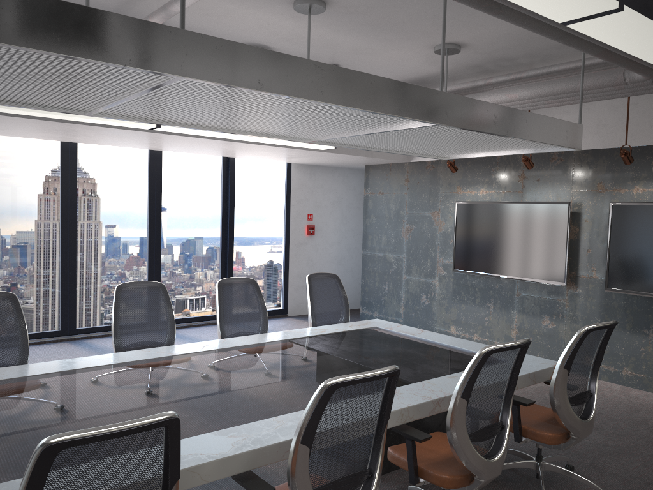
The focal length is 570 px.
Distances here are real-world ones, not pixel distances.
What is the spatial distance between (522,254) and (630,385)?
1.82m

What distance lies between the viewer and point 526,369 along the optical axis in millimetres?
3780

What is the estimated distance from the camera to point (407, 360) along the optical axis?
12.9ft

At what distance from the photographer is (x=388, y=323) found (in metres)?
5.20

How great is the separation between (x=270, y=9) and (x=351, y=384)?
3.43m

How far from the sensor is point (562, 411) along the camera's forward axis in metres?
3.34

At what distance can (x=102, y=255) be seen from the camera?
300 inches

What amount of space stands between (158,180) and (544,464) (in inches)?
245

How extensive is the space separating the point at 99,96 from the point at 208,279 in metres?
5.91

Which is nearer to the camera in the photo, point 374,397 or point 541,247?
point 374,397

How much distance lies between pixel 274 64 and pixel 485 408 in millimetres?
2019

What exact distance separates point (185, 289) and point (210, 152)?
2085mm

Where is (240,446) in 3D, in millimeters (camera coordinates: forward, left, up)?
(2412, 368, -858)

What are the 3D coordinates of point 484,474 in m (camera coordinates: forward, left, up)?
(2.79, -0.78, -1.13)

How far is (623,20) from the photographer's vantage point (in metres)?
1.97

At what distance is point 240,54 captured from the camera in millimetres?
2484

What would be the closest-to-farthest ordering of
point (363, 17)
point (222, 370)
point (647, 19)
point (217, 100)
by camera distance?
1. point (647, 19)
2. point (217, 100)
3. point (222, 370)
4. point (363, 17)

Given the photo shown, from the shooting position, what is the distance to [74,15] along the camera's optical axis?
205 cm

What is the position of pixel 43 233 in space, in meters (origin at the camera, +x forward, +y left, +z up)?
(7.15, 3.57, 0.14)

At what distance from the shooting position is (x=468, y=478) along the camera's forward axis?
288 centimetres

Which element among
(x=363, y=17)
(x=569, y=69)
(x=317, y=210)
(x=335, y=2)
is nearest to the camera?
(x=335, y=2)

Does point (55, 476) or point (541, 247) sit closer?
point (55, 476)

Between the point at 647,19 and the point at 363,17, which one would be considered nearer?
the point at 647,19
